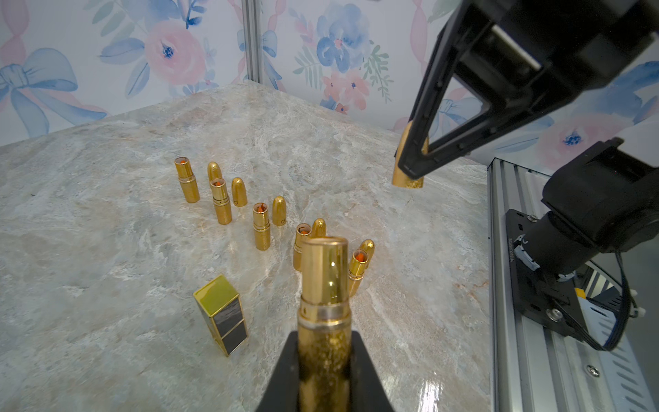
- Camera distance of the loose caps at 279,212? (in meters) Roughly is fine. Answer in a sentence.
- From the lens, the loose caps at 279,212 is about 0.31 meters away.
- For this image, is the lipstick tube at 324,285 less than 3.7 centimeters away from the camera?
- No
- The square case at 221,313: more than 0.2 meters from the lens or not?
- No
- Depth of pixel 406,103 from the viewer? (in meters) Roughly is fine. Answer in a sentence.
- The depth of pixel 406,103 is 0.58 meters.
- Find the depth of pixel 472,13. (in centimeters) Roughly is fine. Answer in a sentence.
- In this image, the depth of pixel 472,13 is roughly 10 centimeters.
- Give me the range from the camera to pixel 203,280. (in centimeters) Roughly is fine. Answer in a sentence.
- From where the picture was taken, pixel 203,280 is about 25 centimeters away.
